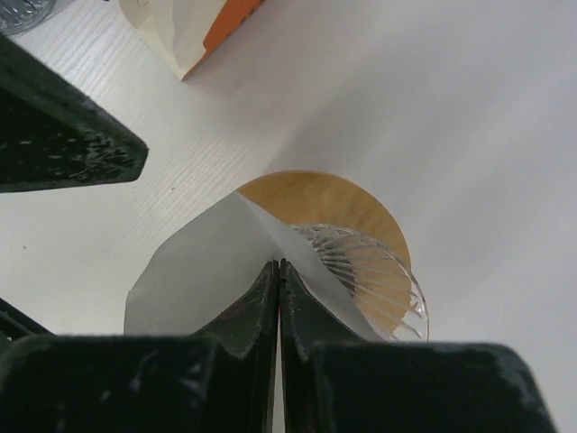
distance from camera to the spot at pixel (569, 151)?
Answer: 32.2 cm.
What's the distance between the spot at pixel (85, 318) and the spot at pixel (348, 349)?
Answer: 38.4 cm.
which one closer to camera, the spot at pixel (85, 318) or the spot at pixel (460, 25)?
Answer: The spot at pixel (460, 25).
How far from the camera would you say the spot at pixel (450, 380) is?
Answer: 3.1 cm.
